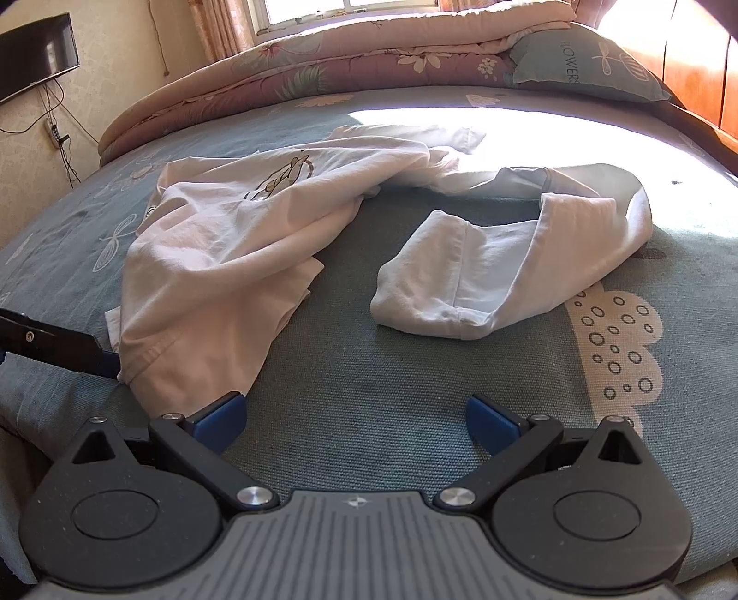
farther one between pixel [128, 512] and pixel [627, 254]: pixel [627, 254]
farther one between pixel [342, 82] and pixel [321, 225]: pixel [342, 82]
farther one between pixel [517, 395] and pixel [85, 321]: pixel [85, 321]
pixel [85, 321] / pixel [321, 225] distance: 248 millimeters
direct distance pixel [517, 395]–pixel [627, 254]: 145 millimeters
